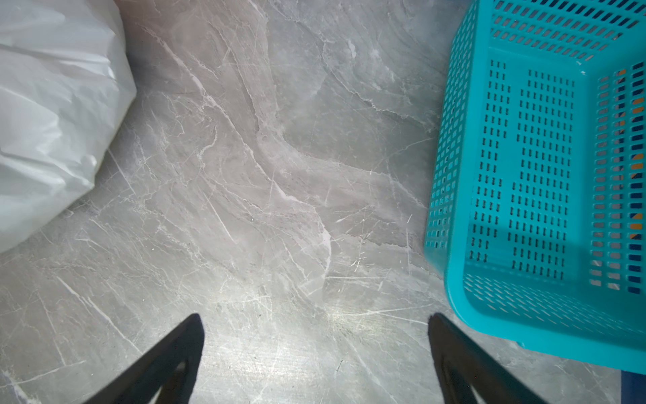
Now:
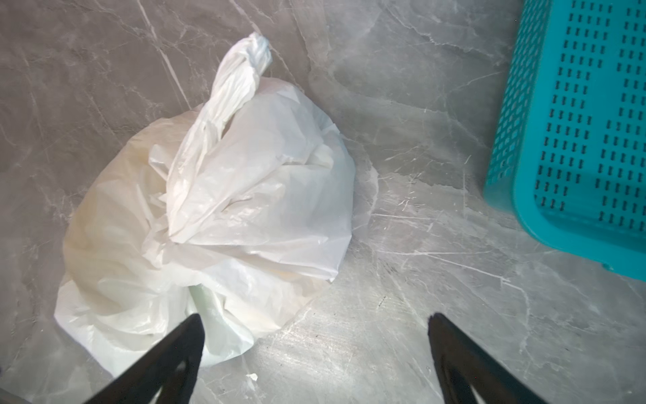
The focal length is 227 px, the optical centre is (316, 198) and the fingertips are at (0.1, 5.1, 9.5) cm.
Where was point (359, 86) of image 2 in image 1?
[309, 147]
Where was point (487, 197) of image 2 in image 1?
[427, 254]
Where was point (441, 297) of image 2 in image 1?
[393, 353]
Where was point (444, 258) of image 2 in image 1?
[394, 314]
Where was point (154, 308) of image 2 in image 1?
out of view
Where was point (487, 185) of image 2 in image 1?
[426, 243]
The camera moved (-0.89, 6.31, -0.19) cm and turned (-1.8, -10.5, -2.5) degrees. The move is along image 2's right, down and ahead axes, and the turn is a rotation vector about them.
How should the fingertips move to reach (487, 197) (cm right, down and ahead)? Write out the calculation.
In image 1: (427, 254)
Lens distortion: small
Corrected for the turn = (427, 254) rotated by (1.8, 10.5, 2.5) degrees = (480, 259)
Parallax in y = 259 − 197 = 62 px
Pixels from centre = 259 − 198 = 61 px
Depth = (focal length × move down − pixels from centre × move ahead) / parallax = (227 × 6.31 − 61 × (-0.19)) / 62 = (1432.37 − (-11.59)) / 62 = 1443.96 / 62 = 23.3 cm
Right of the camera ≈ 17.7 cm
Down from the camera ≈ 0.0 cm
Offset = (right, down, depth) − fingertips = (17.7, 0.0, 23.3) − (0.1, 5.1, 9.5) = (17.6, -5.1, 13.8) cm
If I closed now, would that point be between the fingertips? no
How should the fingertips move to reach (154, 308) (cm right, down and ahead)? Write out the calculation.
In image 1: out of view, so can't triangulate
Depth ≈ 17.7 cm
Right of the camera ≈ -12.7 cm
Down from the camera ≈ 8.1 cm
Offset = (right, down, depth) − fingertips = (-12.7, 8.1, 17.7) − (0.1, 5.1, 9.5) = (-12.8, 3.0, 8.2) cm
If I closed now, would that point be between the fingertips? no
